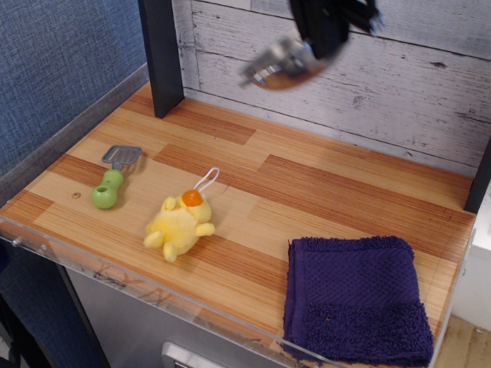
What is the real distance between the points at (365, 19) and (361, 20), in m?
0.004
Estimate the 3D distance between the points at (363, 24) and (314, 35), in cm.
6.2
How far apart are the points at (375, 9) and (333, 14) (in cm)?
2.9
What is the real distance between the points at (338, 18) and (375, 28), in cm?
3.0
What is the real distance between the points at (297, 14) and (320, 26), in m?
0.025
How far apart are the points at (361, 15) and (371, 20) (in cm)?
0.7
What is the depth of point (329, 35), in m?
0.336
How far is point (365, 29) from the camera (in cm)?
31.0
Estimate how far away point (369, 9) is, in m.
0.300
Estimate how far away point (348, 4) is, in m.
0.314
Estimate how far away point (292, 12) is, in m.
0.350
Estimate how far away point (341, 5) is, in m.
0.315
